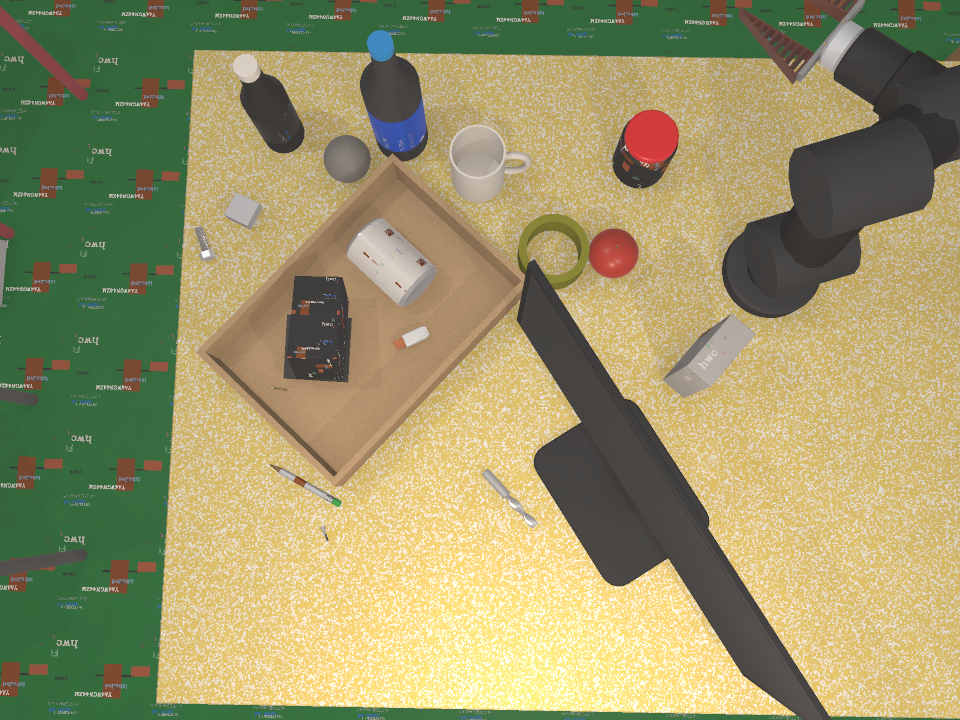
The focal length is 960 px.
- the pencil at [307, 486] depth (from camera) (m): 1.3
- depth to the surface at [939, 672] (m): 1.3
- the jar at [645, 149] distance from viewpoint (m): 1.3
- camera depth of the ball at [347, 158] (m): 1.3
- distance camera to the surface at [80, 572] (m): 2.2
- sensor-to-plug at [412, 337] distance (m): 1.3
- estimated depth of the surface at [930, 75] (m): 1.0
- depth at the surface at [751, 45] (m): 2.3
